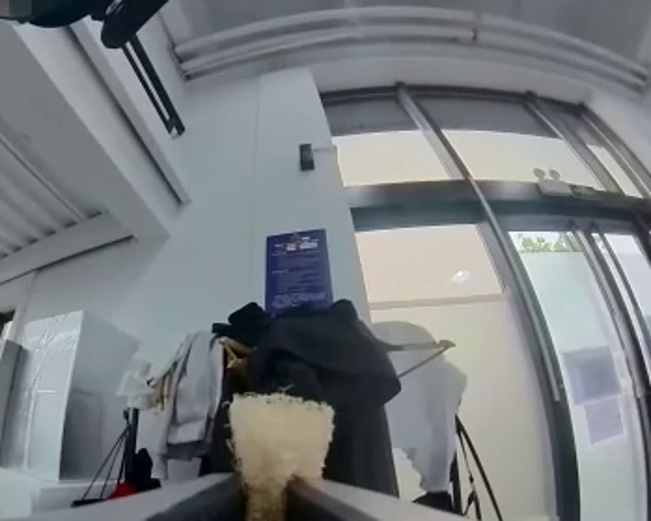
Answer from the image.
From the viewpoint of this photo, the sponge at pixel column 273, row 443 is 0.08 metres away.
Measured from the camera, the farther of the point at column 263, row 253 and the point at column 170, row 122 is the point at column 170, row 122.
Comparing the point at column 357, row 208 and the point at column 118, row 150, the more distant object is the point at column 357, row 208.
